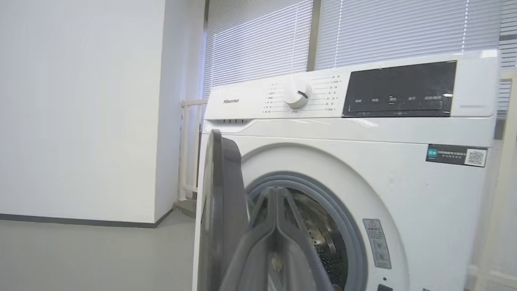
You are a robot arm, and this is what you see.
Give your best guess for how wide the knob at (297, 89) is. 0.055 m or so.
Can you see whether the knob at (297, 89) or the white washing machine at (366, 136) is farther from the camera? The knob is the farther one.
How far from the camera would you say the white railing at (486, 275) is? It's roughly 0.809 m from the lens.
